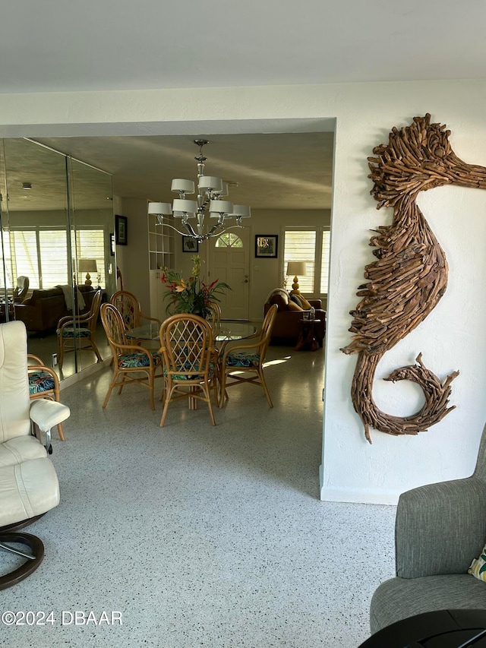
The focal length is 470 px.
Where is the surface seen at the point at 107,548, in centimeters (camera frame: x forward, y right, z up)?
(236, -69, -114)

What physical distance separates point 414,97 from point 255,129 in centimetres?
90

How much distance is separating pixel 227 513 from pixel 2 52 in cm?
263

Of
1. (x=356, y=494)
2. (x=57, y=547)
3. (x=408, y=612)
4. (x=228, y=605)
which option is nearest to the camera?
(x=408, y=612)

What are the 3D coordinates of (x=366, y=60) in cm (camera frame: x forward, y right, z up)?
(222, 59, 126)

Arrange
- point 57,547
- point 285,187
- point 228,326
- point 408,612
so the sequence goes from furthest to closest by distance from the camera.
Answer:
1. point 285,187
2. point 228,326
3. point 57,547
4. point 408,612

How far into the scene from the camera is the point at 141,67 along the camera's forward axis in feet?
7.61

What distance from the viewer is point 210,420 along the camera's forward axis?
4203 millimetres

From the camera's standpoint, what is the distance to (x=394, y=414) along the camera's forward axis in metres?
2.75

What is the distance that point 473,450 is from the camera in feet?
8.99

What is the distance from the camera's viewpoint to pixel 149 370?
4.48 m

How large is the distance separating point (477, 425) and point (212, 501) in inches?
64.2

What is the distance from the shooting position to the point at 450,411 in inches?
106

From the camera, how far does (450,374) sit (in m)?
2.67

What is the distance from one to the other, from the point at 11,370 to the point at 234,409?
2315 mm

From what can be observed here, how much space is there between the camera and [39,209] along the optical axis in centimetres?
462

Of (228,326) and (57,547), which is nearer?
(57,547)

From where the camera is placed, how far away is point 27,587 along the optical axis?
2084 mm

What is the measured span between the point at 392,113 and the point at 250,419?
2.76 meters

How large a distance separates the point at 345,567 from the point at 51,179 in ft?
14.8

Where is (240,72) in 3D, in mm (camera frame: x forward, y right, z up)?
(2381, -14, 1283)

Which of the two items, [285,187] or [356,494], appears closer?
[356,494]

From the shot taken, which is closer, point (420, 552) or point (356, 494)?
point (420, 552)
